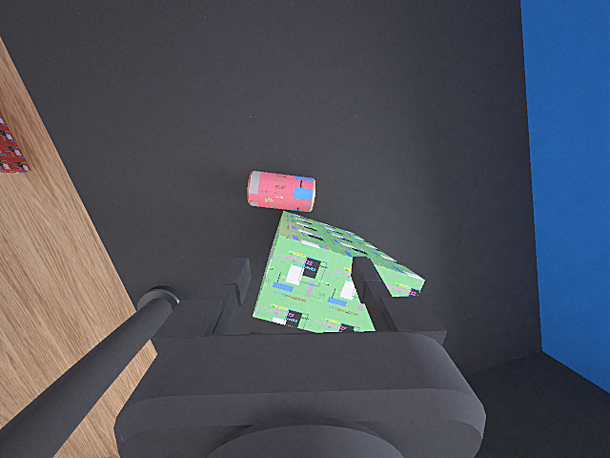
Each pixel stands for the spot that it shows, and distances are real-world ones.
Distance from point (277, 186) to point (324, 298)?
0.226m.
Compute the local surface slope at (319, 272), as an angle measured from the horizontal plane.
0 deg.
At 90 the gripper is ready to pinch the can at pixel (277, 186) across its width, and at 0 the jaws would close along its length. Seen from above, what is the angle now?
7 deg.
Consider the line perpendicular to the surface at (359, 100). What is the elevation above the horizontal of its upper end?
90 deg.
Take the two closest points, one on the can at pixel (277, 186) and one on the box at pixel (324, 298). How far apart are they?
0.006m.
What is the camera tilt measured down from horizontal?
79 deg.
